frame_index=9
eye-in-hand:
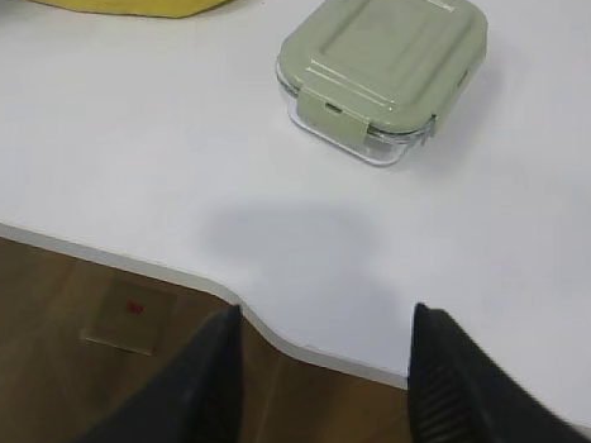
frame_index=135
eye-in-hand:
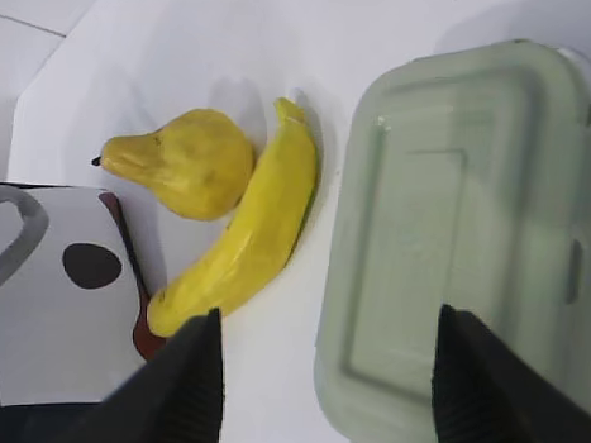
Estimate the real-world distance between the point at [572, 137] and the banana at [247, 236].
Close to 20.3cm.
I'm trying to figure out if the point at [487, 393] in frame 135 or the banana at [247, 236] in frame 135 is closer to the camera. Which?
The closer one is the point at [487, 393] in frame 135.
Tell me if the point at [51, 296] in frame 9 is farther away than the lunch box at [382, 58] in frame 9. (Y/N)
Y.
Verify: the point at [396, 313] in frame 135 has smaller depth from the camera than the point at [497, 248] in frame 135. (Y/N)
N.
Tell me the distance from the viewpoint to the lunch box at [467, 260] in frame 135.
Estimated at 19.4cm.
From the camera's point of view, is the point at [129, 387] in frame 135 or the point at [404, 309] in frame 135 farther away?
The more distant is the point at [404, 309] in frame 135.
